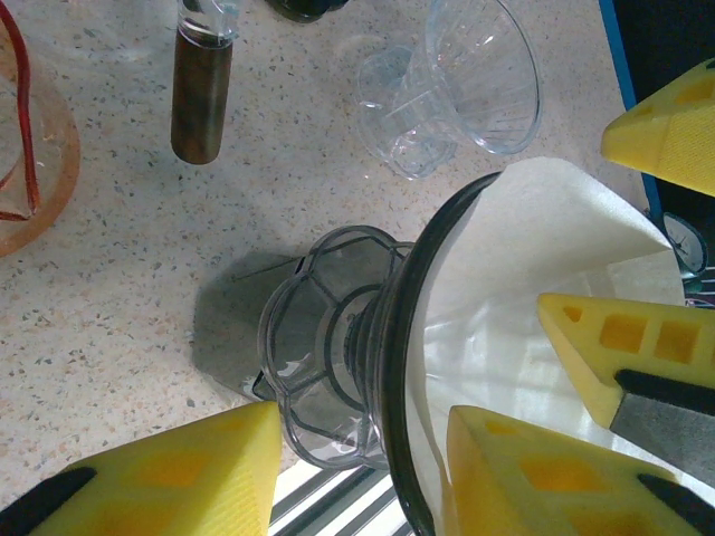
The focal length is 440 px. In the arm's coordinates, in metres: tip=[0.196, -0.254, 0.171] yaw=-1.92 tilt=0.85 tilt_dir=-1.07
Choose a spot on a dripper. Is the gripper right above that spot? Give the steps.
Dripper: at (324, 367)
Going straight down, the gripper lands at: (363, 427)
Gap right in the image: about 0.025 m, ignoring height (the point only appears left of the landing spot because of the viewpoint)
Gap up in the image: about 0.006 m
Image right, in the arm's axes = (cos(yaw), sin(yaw)) = (cos(-1.92), sin(-1.92)) = (-0.342, -0.940)
Image up, in the arm's axes = (-sin(yaw), cos(yaw)) = (0.940, -0.342)
Move = gap right * image right + gap up * image up = 0.025 * (-0.342, -0.940) + 0.006 * (0.940, -0.342) = (-0.003, -0.026) m
Target = tip + move = (0.196, -0.254) + (-0.003, -0.026) = (0.193, -0.280) m
Length of the move = sqrt((-0.003)^2 + (-0.026)^2) = 0.026 m
Lined up (within 0.02 m)? 0.026 >= 0.02, so no
